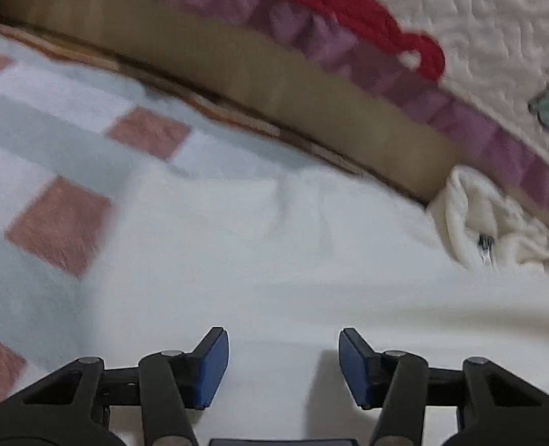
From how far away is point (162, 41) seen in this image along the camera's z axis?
0.39 m

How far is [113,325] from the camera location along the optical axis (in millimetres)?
201

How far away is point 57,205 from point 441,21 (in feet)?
1.20

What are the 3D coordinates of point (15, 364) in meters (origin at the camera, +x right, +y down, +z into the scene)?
(-0.142, 0.074, 0.160)

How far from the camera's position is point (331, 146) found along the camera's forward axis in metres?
0.43

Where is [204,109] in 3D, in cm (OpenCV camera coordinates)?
(-7.5, -12.2, 38.9)

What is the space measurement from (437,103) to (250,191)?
214mm

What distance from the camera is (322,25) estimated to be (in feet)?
1.06

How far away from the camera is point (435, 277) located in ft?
1.07

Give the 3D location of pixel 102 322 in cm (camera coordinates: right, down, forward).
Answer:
(-10.1, 5.7, 20.0)

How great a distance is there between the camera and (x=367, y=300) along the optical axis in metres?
0.28

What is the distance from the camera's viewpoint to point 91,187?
0.26 m

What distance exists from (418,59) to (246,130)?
0.19m

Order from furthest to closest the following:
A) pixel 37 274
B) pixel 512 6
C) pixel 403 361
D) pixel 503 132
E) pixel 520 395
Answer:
pixel 503 132 → pixel 512 6 → pixel 37 274 → pixel 403 361 → pixel 520 395

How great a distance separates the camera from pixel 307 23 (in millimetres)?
331

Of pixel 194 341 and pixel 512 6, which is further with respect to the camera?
pixel 512 6

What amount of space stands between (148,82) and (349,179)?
24.4 cm

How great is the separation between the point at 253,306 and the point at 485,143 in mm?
304

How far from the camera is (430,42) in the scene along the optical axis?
314 mm

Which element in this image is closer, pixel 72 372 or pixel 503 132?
pixel 72 372

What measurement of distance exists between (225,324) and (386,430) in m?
0.18

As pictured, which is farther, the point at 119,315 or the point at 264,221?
the point at 264,221

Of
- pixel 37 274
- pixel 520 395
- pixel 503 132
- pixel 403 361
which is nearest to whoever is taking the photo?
pixel 520 395
